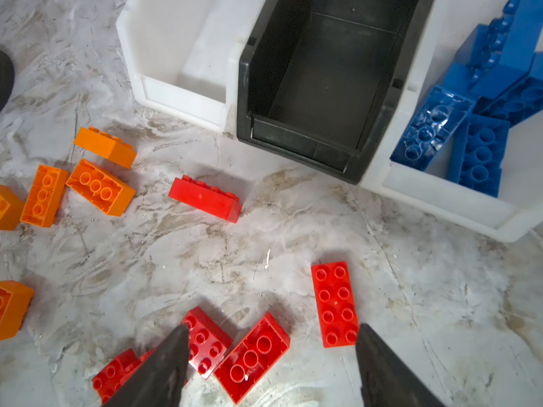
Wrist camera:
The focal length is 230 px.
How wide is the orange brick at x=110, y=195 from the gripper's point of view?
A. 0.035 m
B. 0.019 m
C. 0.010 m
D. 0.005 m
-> A. 0.035 m
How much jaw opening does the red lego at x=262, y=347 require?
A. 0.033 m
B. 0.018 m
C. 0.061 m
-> A. 0.033 m
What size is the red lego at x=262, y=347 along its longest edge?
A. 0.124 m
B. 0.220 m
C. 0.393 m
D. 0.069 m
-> D. 0.069 m
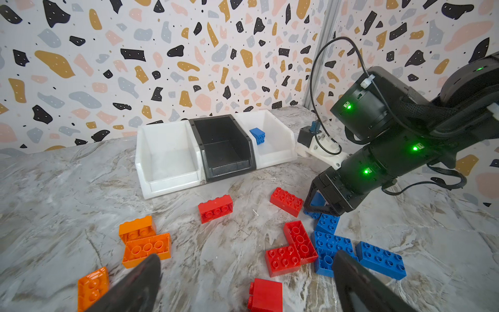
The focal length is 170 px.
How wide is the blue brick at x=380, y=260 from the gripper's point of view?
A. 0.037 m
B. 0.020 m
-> A. 0.037 m
